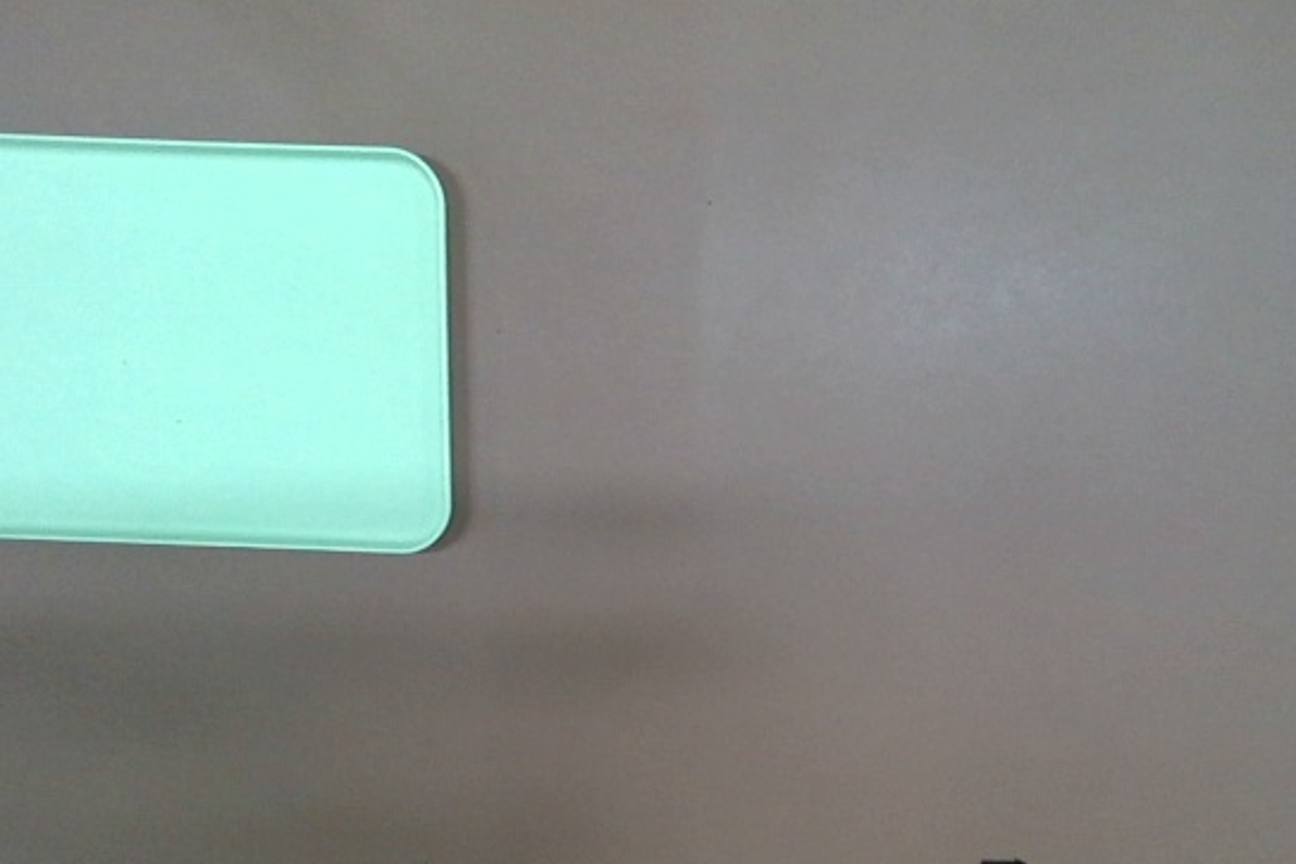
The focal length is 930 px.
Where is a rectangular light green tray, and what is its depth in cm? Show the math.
Pixel: (216, 342)
Opposite edges: (219, 544), (232, 144)
Size in pixels = √((232 − 219)² + (544 − 144)²) = 400 px
Physical size ≈ 26.8 cm
Distance from the camera = focal length × physical size ÷ size in pixels = 930 × 26.8 ÷ 400 = 62.3 cm
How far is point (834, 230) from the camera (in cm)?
60.1
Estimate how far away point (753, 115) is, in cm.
58.9
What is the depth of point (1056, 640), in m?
0.647
